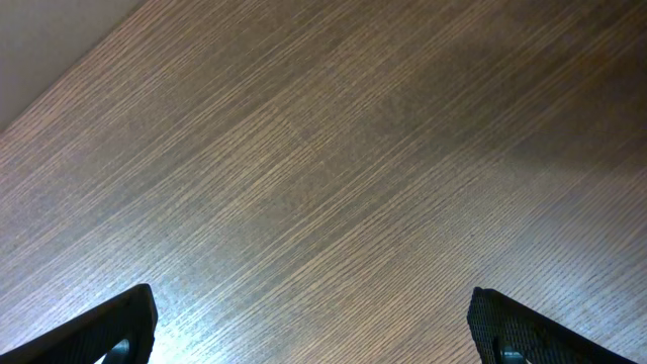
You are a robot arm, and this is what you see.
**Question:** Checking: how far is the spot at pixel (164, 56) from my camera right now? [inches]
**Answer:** 10.6

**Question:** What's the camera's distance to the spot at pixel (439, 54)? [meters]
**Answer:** 0.253

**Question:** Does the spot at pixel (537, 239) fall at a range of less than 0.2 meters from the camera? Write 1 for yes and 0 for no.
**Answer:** 0

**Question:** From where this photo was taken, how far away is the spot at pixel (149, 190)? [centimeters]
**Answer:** 26.3

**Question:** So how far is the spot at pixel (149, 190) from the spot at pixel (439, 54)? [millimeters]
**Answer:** 253

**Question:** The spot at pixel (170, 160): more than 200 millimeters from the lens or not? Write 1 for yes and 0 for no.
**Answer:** 1

